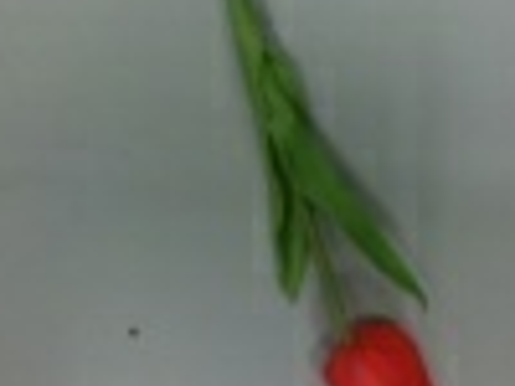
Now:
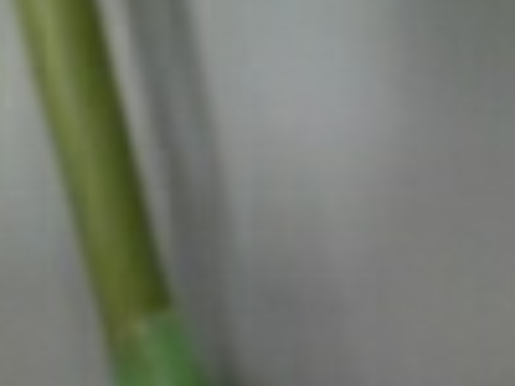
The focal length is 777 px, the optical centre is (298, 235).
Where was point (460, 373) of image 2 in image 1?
out of view
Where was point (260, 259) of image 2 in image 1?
out of view
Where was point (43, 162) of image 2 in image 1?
out of view
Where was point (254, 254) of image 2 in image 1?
out of view
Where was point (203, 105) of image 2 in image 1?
out of view
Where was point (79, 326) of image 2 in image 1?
out of view
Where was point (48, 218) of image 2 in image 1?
out of view
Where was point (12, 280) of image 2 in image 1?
out of view
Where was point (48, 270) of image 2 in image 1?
out of view
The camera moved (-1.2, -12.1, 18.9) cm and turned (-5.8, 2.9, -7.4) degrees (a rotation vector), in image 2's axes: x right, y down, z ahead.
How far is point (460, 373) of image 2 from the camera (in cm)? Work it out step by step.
Same point in image 1: out of view, so can't triangulate
Depth ~ 6.7 cm
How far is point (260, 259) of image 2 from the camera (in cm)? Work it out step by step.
Same point in image 1: out of view, so can't triangulate
Depth ~ 6.4 cm
